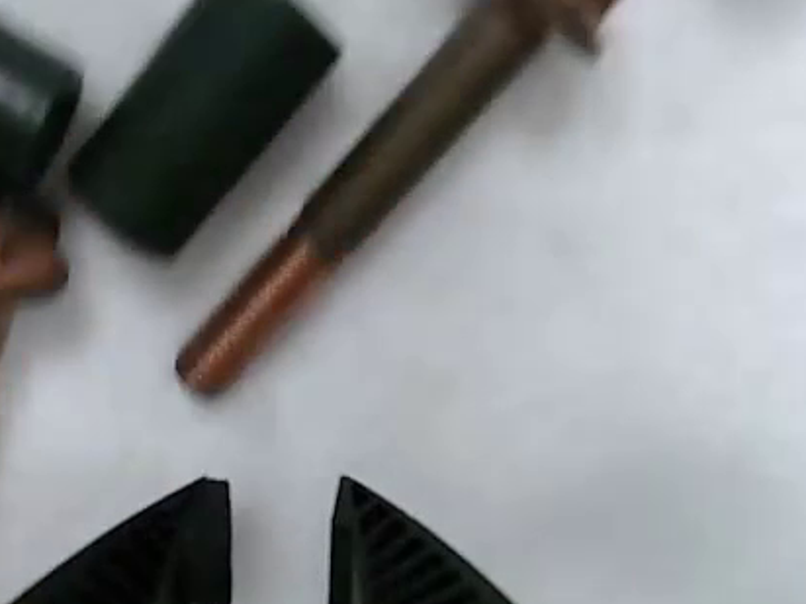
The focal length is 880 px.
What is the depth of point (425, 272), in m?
0.136
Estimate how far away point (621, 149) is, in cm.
13.0
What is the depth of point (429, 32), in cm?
12.3
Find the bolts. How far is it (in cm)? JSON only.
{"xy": [400, 171], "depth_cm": 12.3}
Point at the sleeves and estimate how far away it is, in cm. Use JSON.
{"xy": [206, 100], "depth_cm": 11.2}
